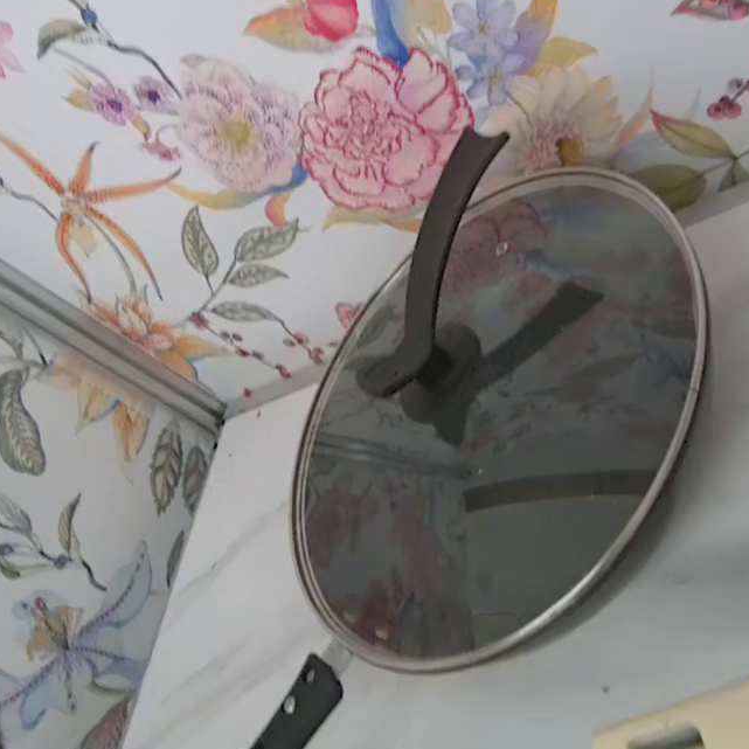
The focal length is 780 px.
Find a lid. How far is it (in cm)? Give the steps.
Location: (510, 392)
Endpoints: (360, 654), (638, 184)
Span in pixels = √((638 − 360)² + (654 − 184)²) = 546 px
Actual span ≈ 29.9 cm
Depth = focal length × actual span ÷ span in pixels = 780 × 29.9 ÷ 546 = 42.7 cm
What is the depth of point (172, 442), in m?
0.916
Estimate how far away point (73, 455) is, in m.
0.831
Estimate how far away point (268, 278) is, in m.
0.752
